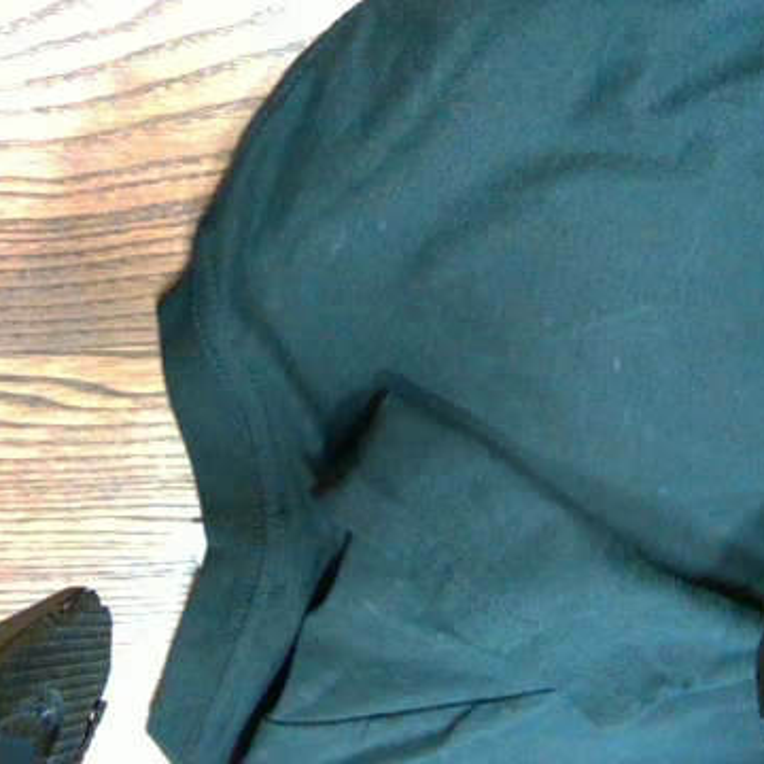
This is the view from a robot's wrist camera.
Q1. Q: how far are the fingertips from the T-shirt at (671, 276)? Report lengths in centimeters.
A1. 16.5 centimeters

